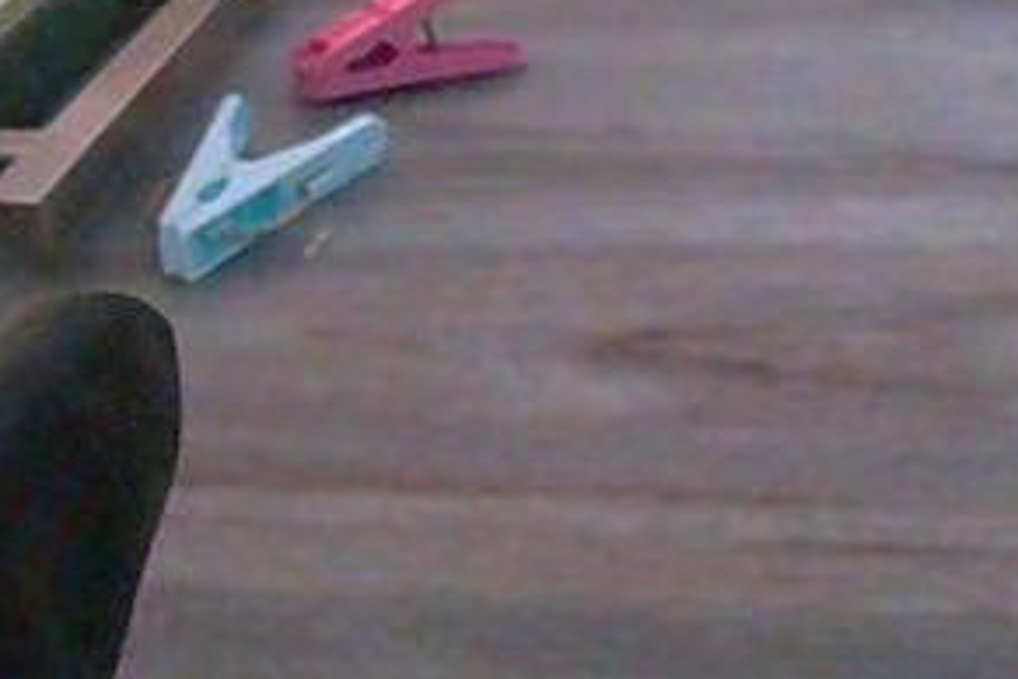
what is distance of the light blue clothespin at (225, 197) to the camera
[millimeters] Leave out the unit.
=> 247
